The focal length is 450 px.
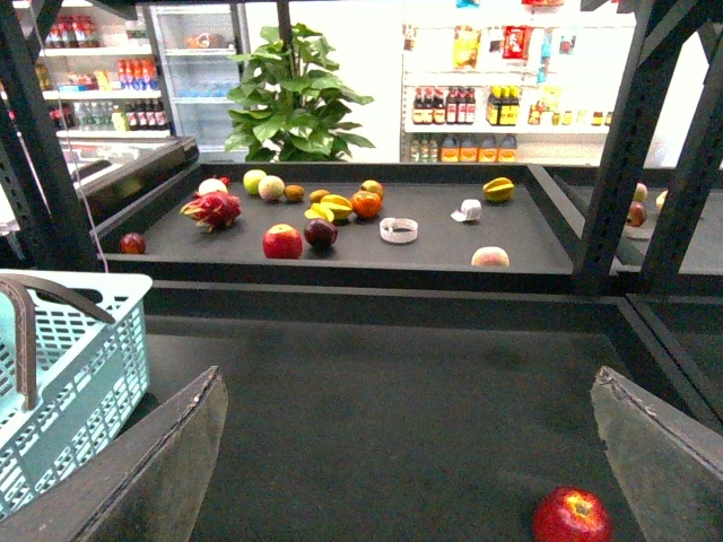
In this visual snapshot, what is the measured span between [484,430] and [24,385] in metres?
0.536

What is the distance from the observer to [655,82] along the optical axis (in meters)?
0.629

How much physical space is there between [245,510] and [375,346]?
0.338 m

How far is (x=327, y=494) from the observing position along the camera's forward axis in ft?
1.801

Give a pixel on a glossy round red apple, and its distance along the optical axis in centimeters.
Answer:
(571, 517), 44.9 centimeters

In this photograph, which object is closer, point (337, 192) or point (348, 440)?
point (348, 440)

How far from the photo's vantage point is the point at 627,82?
64.1 cm

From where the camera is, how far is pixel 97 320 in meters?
0.525

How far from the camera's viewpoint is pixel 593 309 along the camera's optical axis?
779 millimetres

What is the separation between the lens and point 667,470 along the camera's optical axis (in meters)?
0.077

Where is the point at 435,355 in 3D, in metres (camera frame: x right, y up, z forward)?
(0.124, -0.133, 0.760)

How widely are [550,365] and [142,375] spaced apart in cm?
63.8

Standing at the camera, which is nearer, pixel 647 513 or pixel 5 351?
pixel 647 513

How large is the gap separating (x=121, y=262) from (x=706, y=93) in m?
1.066

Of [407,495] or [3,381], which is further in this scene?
[3,381]

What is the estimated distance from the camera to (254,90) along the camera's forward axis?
2.101m

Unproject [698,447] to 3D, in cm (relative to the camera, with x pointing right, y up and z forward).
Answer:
(5.4, -2.8, 7.2)

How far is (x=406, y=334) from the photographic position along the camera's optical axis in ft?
2.653
